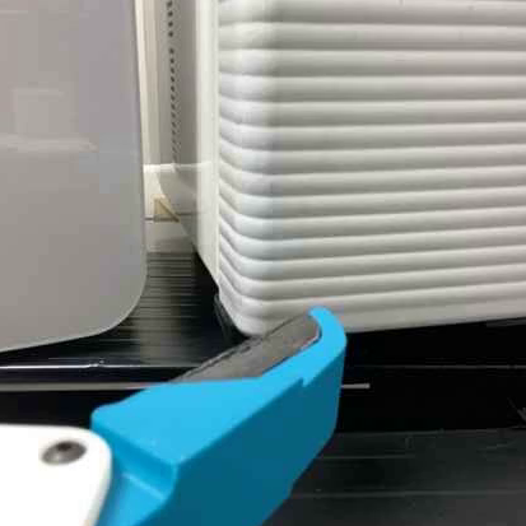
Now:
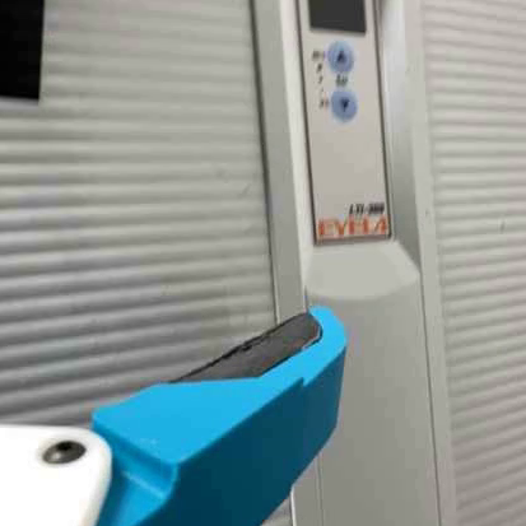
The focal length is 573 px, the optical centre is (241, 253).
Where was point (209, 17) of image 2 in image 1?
out of view
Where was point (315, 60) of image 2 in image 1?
out of view
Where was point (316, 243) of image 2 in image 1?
out of view
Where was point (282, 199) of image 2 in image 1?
out of view
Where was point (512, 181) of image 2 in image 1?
out of view
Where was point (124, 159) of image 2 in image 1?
out of view
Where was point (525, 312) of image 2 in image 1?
out of view
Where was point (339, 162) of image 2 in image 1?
out of view
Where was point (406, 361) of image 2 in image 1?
out of view
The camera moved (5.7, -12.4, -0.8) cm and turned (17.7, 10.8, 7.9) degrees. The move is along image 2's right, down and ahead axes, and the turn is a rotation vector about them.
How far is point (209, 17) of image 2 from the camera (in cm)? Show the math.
Match in image 1: out of view, so can't triangulate
Depth by eye: about 18.9 cm
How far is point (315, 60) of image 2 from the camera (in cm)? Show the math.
Match in image 1: out of view, so can't triangulate
Depth by eye: about 20.6 cm
